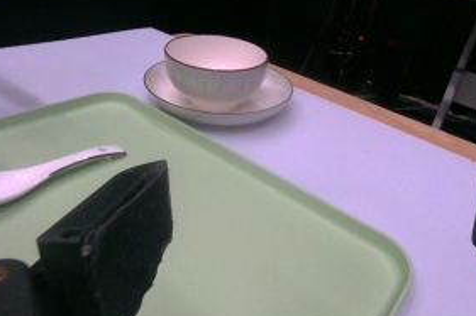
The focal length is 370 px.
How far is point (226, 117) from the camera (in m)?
0.392
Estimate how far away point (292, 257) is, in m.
0.271
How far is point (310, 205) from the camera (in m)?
0.316
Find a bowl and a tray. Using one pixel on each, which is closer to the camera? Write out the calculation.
Bowl: at (222, 54), depth: about 45.9 cm
Tray: at (282, 283), depth: about 25.0 cm
Compare the depths: 25.0 < 45.9
Closer: tray
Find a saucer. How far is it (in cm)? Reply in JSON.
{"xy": [270, 98], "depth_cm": 45.5}
